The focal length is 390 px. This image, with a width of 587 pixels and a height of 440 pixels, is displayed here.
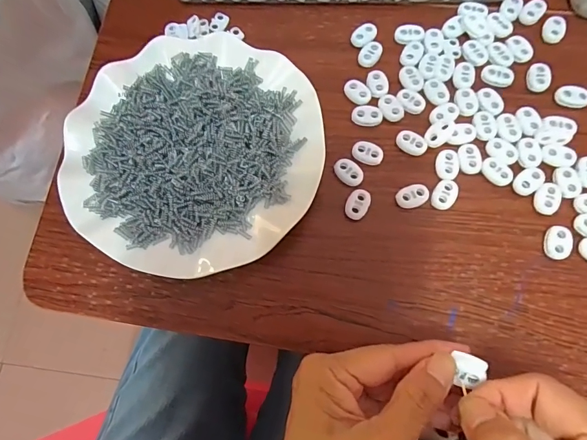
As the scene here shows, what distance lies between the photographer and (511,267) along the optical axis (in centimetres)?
27.9

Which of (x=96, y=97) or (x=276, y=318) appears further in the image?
(x=96, y=97)

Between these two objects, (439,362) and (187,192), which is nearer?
(439,362)

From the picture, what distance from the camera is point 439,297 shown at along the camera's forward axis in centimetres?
27.3

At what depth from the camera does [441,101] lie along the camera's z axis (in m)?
0.311

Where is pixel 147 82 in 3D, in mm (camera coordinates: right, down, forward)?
(-115, -107, 299)

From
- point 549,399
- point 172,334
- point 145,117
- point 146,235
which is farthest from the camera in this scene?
point 172,334

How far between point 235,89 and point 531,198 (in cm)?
22.4

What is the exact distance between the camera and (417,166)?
0.298 meters

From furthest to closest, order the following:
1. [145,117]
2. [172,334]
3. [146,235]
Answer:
[172,334], [145,117], [146,235]

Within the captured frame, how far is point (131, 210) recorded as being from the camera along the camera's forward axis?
0.269 metres

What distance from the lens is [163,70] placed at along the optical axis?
0.992ft

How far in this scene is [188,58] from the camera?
30.6 centimetres

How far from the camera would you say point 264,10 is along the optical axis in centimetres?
34.7

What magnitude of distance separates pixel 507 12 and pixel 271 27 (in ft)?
0.618

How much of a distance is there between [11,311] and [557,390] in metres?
0.996

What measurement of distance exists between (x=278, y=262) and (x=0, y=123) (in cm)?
48.1

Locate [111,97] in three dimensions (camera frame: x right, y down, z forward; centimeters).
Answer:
(-14.0, -9.3, 29.2)

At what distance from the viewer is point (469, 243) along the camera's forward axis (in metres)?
0.286

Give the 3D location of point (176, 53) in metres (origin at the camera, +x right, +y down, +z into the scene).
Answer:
(-0.094, -0.131, 0.307)

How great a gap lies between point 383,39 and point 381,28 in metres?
0.011
